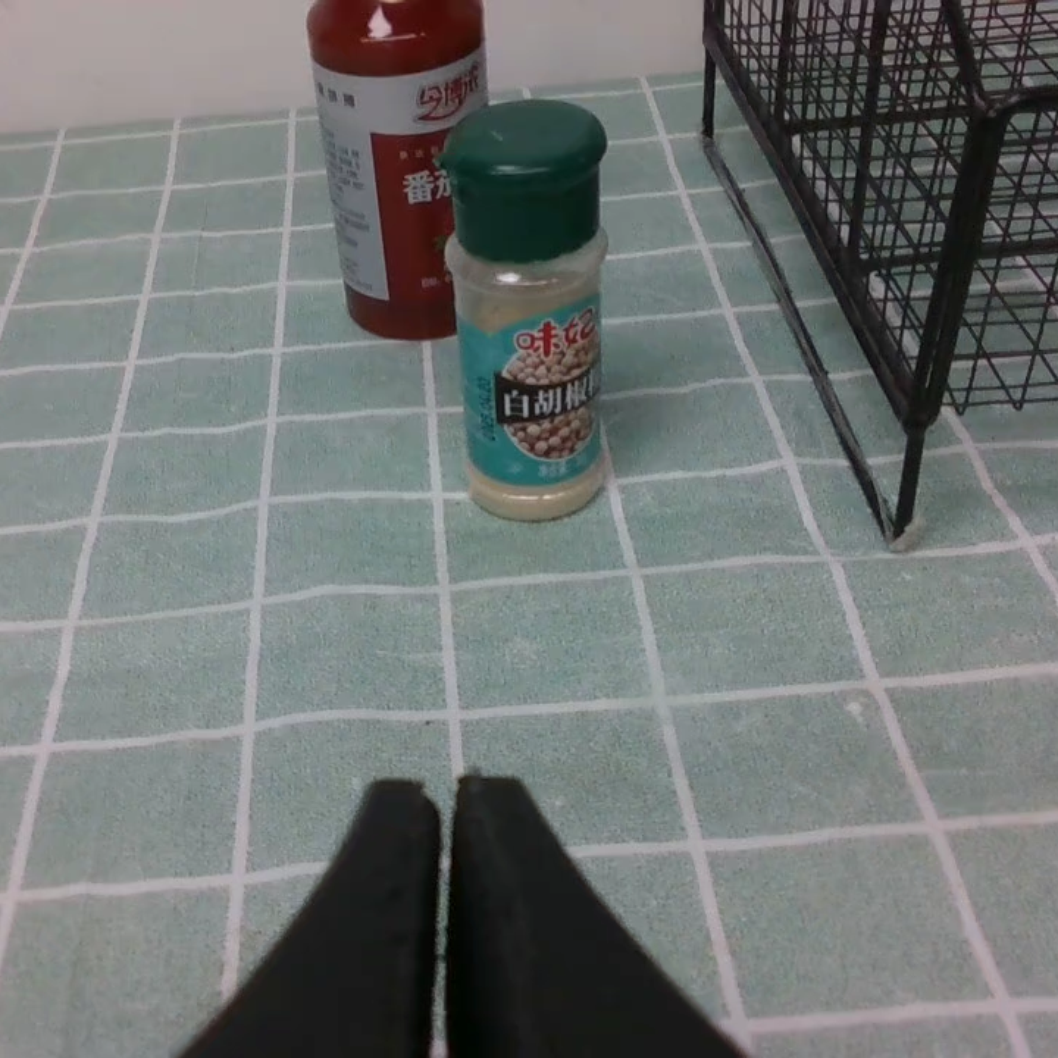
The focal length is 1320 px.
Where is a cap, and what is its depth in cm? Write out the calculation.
Location: (522, 156)
Edges: (450, 181), (597, 181)
Apparent span = 597 - 450 = 147 px
Real span ≈ 3.3 cm
Depth = focal length · real span / apparent span = 1320 · 3.3 / 147 = 29.6 cm
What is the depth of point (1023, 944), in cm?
25.5
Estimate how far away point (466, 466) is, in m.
0.375
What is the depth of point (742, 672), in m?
0.311
